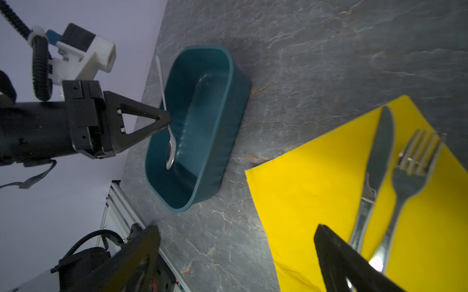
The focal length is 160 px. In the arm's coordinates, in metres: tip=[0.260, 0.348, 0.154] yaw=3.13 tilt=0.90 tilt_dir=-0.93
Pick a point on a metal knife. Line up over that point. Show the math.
Metal knife: pixel (382, 145)
Going straight down, the gripper lands at: (302, 203)
Gap right in the picture: about 0.083 m
Gap up in the picture: about 0.059 m
Picture right, in the arm's axes = (cos(yaw), sin(yaw)) = (cos(3.13), sin(3.13)) = (-1.000, 0.012)
Picture up, in the arm's axes = (-sin(yaw), cos(yaw)) = (-0.012, -1.000)
Move = gap right * picture right + gap up * picture up = 0.083 * (-1.000, 0.012) + 0.059 * (-0.012, -1.000) = (-0.084, -0.058) m
Goal = tip + move = (0.260, 0.348) + (-0.084, -0.058) = (0.176, 0.290) m
Distance to move = sqrt((-0.084)^2 + (-0.058)^2) = 0.102 m
Lined up to begin with (within 0.02 m)? 0.102 >= 0.02, so no
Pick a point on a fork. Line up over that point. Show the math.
Fork: pixel (413, 170)
Going straight down, the gripper lands at: (302, 203)
Gap right in the picture: about 0.102 m
Gap up in the picture: about 0.034 m
Picture right, in the arm's axes = (cos(yaw), sin(yaw)) = (cos(3.13), sin(3.13)) = (-1.000, 0.012)
Picture up, in the arm's axes = (-sin(yaw), cos(yaw)) = (-0.012, -1.000)
Move = gap right * picture right + gap up * picture up = 0.102 * (-1.000, 0.012) + 0.034 * (-0.012, -1.000) = (-0.102, -0.033) m
Goal = tip + move = (0.260, 0.348) + (-0.102, -0.033) = (0.158, 0.315) m
Distance to move = sqrt((-0.102)^2 + (-0.033)^2) = 0.107 m
Lined up to begin with (within 0.02 m)? 0.107 >= 0.02, so no
